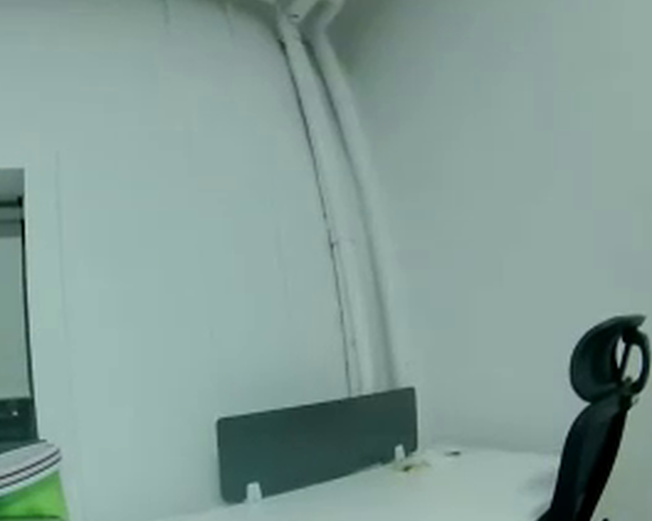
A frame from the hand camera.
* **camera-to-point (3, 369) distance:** 30.1 inches
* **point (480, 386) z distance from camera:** 54.7 inches
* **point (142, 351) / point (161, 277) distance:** 9.2 inches
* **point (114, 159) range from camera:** 41.4 inches
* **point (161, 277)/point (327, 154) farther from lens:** point (327, 154)
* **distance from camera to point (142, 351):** 35.9 inches
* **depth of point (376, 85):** 71.1 inches
